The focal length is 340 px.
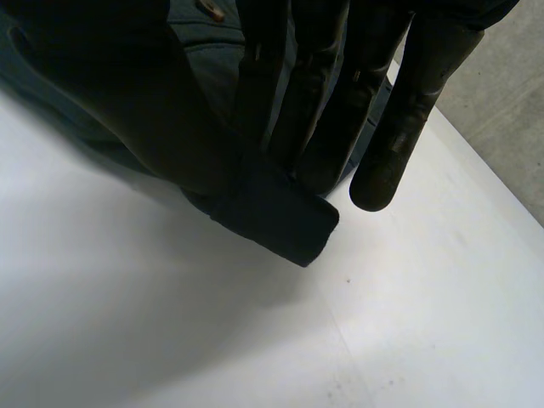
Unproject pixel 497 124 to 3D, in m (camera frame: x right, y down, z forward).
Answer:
(0.394, -0.132, 0.572)

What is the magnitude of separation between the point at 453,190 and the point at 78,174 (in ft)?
1.218

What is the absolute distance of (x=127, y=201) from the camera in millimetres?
132

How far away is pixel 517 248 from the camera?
372mm

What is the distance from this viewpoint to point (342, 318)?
6.12 inches

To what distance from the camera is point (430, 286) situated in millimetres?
215

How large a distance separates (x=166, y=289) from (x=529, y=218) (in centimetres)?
58.6

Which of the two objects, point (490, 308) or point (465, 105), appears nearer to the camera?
point (490, 308)

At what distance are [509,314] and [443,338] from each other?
10.7cm

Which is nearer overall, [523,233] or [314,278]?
[314,278]

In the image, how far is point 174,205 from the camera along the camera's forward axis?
0.142 m

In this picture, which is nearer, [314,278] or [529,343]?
[314,278]

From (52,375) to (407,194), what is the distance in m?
0.278

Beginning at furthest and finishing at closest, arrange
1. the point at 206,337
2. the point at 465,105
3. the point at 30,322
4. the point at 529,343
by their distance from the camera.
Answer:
the point at 465,105 > the point at 529,343 > the point at 206,337 > the point at 30,322

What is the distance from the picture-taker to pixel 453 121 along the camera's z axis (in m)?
0.626

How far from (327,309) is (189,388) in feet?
0.242

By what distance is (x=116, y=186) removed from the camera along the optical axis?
13.3cm

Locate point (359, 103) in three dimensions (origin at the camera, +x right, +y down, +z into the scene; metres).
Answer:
(0.034, -0.036, 0.124)

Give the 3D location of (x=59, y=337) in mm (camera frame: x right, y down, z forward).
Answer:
(-59, 38, 93)

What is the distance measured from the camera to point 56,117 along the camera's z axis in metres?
0.140

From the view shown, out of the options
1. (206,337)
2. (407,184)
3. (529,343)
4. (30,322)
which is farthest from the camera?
(407,184)

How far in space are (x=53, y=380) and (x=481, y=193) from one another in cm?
48.8

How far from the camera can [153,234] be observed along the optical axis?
0.129 metres
